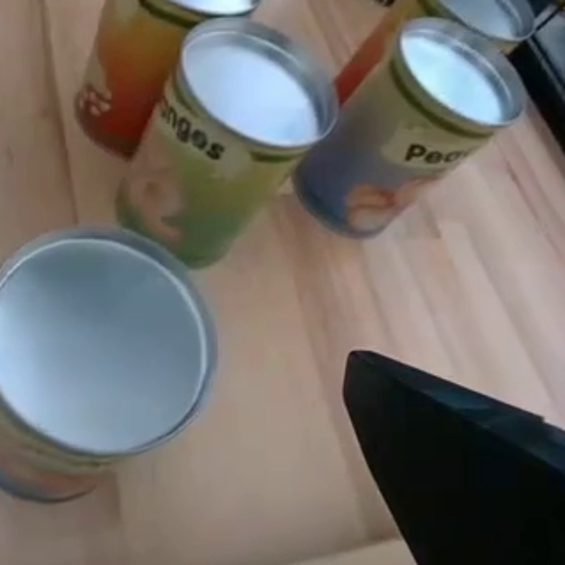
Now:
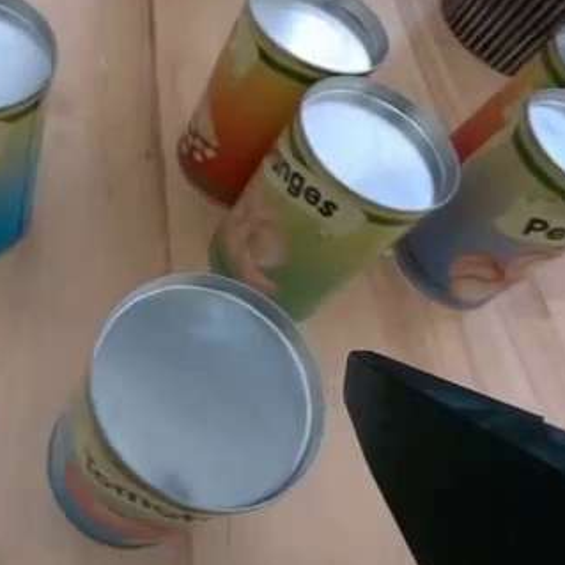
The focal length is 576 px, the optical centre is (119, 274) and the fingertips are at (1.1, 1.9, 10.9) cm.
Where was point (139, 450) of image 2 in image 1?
[40, 407]
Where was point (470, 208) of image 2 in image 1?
[359, 139]
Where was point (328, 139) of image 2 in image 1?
[209, 81]
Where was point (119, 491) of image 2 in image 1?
[28, 449]
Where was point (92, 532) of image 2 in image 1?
[22, 492]
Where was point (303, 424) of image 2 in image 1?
[199, 356]
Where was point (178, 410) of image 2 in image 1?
[76, 363]
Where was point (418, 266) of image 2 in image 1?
[318, 201]
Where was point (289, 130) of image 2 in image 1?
[173, 75]
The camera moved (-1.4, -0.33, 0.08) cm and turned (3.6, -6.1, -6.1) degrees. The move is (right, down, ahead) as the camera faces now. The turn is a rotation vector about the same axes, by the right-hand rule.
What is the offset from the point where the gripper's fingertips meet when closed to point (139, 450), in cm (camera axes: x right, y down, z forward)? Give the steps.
In image 1: (40, 407)
Lens distortion: small
With the camera's turn undone = (40, 407) rotated by (-3.6, 6.1, 6.1) degrees = (85, 438)
Parallax in x = 85 - 139 = -54 px
Pixels from centre = 85 - 119 = -34 px
Depth = (focal length * move right - pixels from centre * move ahead) / parallax = (576 * (-1.4) - (-34) * 0.08) / (-54) = (-806.4 - (-2.72)) / (-54) = -803.68 / (-54) = 14.9 cm
Right of the camera = (x - centre x) * depth / focal length = (139 - 119) * 14.9 / 576 = 0.5 cm
Down from the camera = (y - centre y) * depth / focal length = (450 - 274) * 14.9 / 576 = 4.6 cm
Offset = (right, down, depth) - fingertips = (0.5, 4.6, 14.9) - (1.1, 1.9, 10.9) = (-0.6, 2.7, 4.0) cm
Would the fingertips close on that exact spot? no
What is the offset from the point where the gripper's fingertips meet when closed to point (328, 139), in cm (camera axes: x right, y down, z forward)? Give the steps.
In image 1: (209, 81)
Lens distortion: small
With the camera's turn undone = (209, 81) rotated by (-3.6, 6.1, 6.1) degrees = (289, 130)
Parallax in x = 289 - 328 = -39 px
Pixels from centre = 289 - 119 = 170 px
Depth = (focal length * move right - pixels from centre * move ahead) / parallax = (576 * (-1.4) - 170 * 0.08) / (-39) = (-806.4 - 13.6) / (-39) = -820 / (-39) = 21.0 cm
Right of the camera = (x - centre x) * depth / focal length = (328 - 119) * 21.0 / 576 = 7.6 cm
Down from the camera = (y - centre y) * depth / focal length = (139 - 274) * 21.0 / 576 = -4.9 cm
Offset = (right, down, depth) - fingertips = (7.6, -4.9, 21.0) - (1.1, 1.9, 10.9) = (6.5, -6.8, 10.1) cm
Would the fingertips close on that exact spot? no
